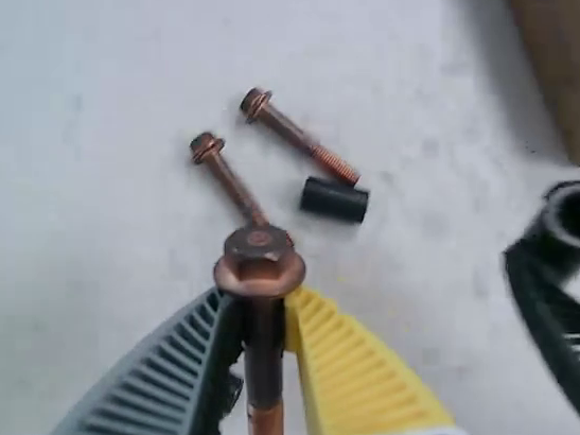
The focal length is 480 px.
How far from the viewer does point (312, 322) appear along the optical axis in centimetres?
10.7

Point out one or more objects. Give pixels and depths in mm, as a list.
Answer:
- loose bolt (225,171): 252 mm
- loose sleeve (334,198): 241 mm

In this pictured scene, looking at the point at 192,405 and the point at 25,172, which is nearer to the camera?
the point at 192,405

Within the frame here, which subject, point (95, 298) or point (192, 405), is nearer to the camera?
point (192, 405)

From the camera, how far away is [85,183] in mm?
260

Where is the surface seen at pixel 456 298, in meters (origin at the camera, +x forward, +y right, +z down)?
(0.240, 0.083, 0.040)

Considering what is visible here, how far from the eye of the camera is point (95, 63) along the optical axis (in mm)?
270

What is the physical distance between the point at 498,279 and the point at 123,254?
193mm

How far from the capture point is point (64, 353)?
246 millimetres

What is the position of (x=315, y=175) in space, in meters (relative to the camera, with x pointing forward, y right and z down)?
(0.255, 0.014, -0.022)

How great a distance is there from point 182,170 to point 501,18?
195mm

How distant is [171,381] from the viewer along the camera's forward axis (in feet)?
0.296

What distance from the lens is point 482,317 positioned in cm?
23.8

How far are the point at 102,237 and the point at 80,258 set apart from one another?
16 mm

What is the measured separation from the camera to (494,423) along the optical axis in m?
0.229

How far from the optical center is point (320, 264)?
24.7cm

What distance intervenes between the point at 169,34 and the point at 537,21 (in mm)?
203
